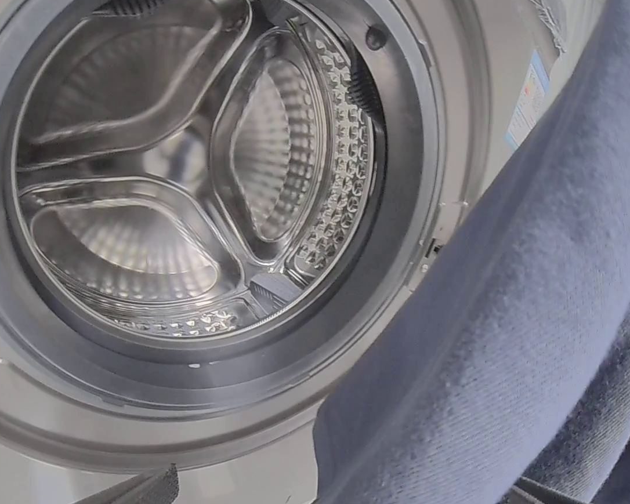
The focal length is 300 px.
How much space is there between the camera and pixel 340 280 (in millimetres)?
309

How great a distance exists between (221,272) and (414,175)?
36.5 cm

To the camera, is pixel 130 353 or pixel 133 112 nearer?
pixel 130 353

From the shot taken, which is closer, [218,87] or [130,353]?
[130,353]

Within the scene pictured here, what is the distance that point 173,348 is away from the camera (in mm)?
246

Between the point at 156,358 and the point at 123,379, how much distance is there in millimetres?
59

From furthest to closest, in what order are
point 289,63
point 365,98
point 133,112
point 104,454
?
point 289,63, point 133,112, point 365,98, point 104,454

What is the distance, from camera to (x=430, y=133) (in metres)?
0.226

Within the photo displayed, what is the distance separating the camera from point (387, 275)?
0.271 metres

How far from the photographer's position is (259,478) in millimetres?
278

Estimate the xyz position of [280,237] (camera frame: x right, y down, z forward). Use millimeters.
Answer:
(-61, -26, 537)

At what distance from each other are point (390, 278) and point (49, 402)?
282mm

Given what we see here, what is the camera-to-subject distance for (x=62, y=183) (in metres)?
0.328

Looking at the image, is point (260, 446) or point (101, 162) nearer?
point (260, 446)

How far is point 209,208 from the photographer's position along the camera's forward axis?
17.76 inches

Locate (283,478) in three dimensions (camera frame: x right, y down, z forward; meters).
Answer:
(-0.040, 0.281, 0.308)

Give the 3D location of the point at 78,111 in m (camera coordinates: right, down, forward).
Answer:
(-0.287, -0.189, 0.309)

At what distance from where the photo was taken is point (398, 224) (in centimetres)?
26.9

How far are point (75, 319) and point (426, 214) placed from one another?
295 mm

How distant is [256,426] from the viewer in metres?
0.245

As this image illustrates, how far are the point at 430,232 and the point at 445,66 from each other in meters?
0.146

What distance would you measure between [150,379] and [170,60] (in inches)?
14.99

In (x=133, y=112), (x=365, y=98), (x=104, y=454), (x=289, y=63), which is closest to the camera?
(x=104, y=454)
